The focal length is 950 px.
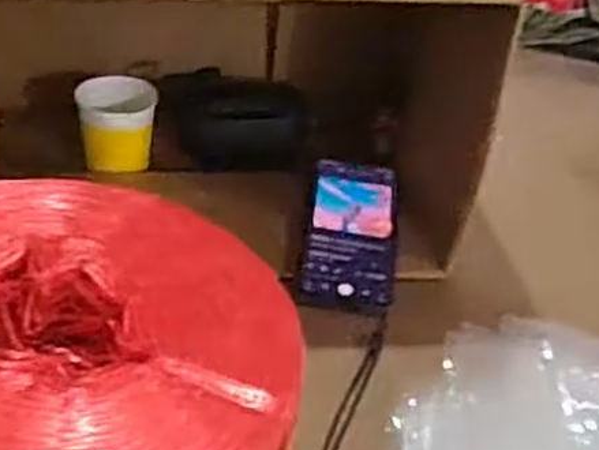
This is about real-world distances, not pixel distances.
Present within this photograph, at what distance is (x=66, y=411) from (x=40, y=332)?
0.091m

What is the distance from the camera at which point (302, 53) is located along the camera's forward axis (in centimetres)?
98.5

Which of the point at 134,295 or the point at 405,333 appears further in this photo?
the point at 405,333

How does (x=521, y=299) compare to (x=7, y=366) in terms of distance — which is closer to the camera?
(x=7, y=366)

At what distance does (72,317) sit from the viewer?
0.567m

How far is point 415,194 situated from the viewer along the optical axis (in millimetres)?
774

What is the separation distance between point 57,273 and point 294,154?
1.081 feet

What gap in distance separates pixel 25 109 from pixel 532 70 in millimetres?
648

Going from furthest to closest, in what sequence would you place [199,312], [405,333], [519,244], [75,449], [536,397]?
[519,244] → [405,333] → [536,397] → [199,312] → [75,449]

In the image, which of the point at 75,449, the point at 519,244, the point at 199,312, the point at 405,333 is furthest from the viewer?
the point at 519,244

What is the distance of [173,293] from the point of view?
530mm

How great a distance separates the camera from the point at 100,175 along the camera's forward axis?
0.839m

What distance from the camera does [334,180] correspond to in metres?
0.843

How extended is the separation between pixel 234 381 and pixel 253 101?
0.382m

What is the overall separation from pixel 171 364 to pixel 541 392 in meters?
0.258

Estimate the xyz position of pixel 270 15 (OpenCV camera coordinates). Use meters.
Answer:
(-0.029, -0.213, 0.954)

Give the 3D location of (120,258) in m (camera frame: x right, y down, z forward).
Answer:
(-0.107, 0.020, 0.563)

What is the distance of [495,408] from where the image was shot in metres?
0.611

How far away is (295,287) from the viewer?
752mm

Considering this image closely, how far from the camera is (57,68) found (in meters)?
0.901

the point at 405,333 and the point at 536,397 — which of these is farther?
the point at 405,333

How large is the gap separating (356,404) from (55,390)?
0.795 feet

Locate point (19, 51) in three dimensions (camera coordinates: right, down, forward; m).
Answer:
(-0.263, -0.163, 0.867)
